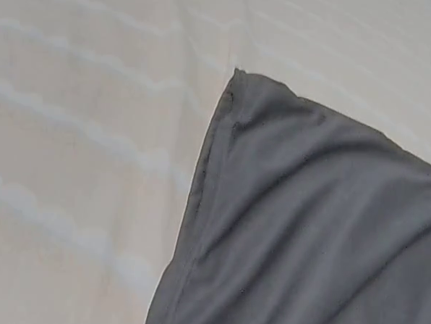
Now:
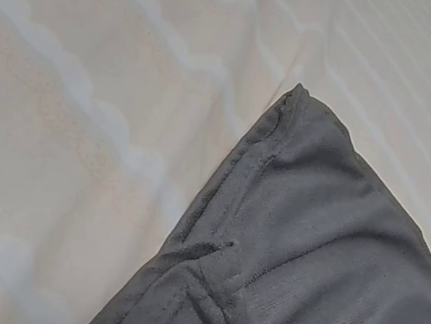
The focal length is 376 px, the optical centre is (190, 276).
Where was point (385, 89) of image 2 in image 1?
[314, 40]
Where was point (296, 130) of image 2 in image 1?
[246, 99]
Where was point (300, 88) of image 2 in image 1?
[238, 71]
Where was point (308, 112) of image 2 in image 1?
[249, 84]
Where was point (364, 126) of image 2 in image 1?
[305, 75]
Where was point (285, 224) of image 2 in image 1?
[263, 162]
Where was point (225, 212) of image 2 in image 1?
[218, 169]
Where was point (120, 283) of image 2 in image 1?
[168, 234]
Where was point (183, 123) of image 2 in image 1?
[169, 127]
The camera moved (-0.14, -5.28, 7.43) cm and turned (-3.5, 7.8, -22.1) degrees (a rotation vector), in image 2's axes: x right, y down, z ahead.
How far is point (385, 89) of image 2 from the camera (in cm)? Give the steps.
Match in image 1: (314, 40)
Lens distortion: too large to triangulate
Depth ~ 34.0 cm
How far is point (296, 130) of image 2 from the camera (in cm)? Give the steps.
Match in image 1: (246, 99)
Lens distortion: too large to triangulate
Depth ~ 21.1 cm
